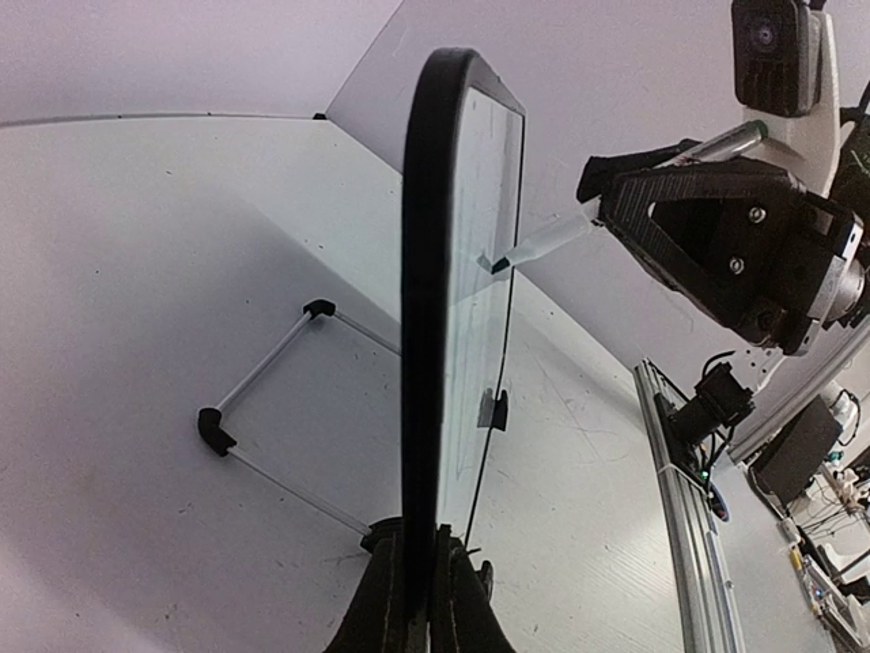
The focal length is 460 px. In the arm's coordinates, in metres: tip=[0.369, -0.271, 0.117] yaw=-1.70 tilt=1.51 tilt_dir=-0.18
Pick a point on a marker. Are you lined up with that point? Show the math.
Marker: pixel (732, 143)
Where the gripper would land if lowered straight down: below the image
Offset right in the image ≈ 0.057 m
Offset up in the image ≈ 0.103 m
Image right, in the arm's axes = (cos(yaw), sin(yaw)) = (cos(-1.70), sin(-1.70)) = (-0.129, -0.992)
Image up, in the arm's axes = (-sin(yaw), cos(yaw)) = (0.992, -0.129)
Move = offset right * image right + offset up * image up = 0.057 * (-0.129, -0.992) + 0.103 * (0.992, -0.129) = (0.095, -0.070) m
New position = tip + move = (0.369, -0.271) + (0.095, -0.070) = (0.464, -0.341) m
Length of the move = sqrt(0.095^2 + (-0.070)^2) = 0.118 m
Lined up (within 0.02 m)? 0.118 >= 0.02, so no
